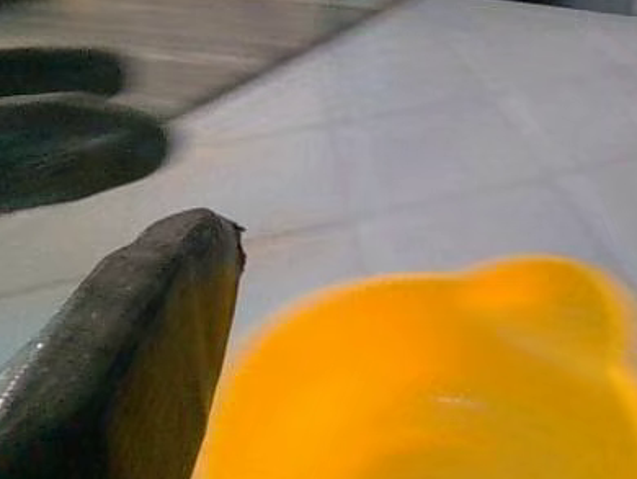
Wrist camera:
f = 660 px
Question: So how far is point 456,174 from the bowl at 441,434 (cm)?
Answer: Roughly 17.7cm.

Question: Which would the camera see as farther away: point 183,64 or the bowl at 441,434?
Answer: Point 183,64 sits farther back.

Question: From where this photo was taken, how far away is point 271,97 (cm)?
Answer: Looks like 44.7cm.

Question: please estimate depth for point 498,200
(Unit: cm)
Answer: About 31.9cm.

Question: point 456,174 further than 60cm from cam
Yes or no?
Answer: no

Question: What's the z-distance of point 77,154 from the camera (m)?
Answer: Roughly 0.144m from the viewpoint.

